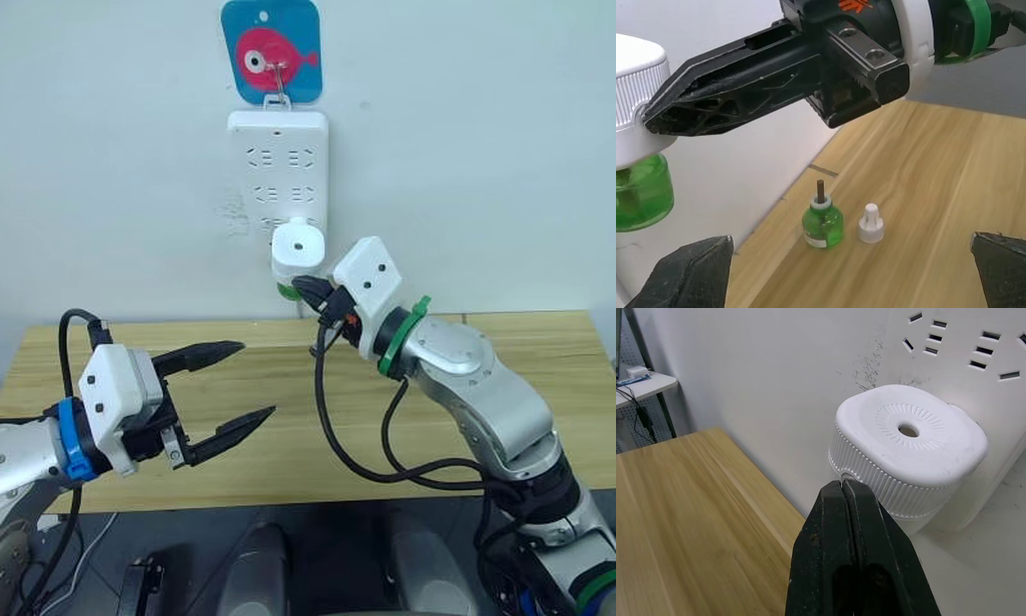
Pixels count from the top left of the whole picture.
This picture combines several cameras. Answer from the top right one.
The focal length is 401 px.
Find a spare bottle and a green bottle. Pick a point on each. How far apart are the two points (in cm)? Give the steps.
Spare bottle: pixel (822, 219), depth ≈ 40.1 cm
Green bottle: pixel (624, 196), depth ≈ 18.2 cm
Difference in the image plane ≈ 9.1 cm
Depth difference = 40.1 - 18.2 = 21.9 cm
Total distance = √(difference in the image plane² + depth difference²) = √(9.1² + 21.9²) = 23.7 cm
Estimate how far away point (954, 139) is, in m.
0.553
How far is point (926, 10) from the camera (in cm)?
15.9
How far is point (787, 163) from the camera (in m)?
0.475
